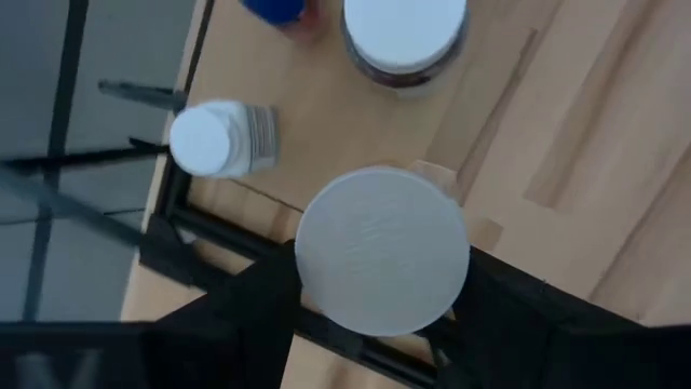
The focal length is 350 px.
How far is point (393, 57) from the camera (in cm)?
14.6
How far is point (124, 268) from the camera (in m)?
1.429
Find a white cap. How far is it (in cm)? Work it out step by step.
Pixel: (404, 30)
Edge pixels: (351, 36), (456, 36)
Size in pixels = 456 - 351 = 105 px
Real size ~ 4.3 cm
Depth = focal length * real size / size in pixels = 350 * 4.3 / 105 = 14.3 cm
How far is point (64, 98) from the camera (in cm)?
131.3
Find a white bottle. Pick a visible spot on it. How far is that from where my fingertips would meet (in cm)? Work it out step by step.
Where the fingertips would meet: pixel (380, 259), depth ~ 11.0 cm
White bottle: pixel (224, 135), depth ~ 20.1 cm
Ahead = object depth - fingertip depth = 20.1 - 11.0 = 9.1 cm
Right of the fingertips ~ -8.1 cm
Down from the fingertips ~ -5.5 cm
Total distance = sqrt(ahead**2 + right**2 + down**2) = sqrt(9.1**2 + (-8.1)**2 + (-5.5)**2) = 13.4 cm
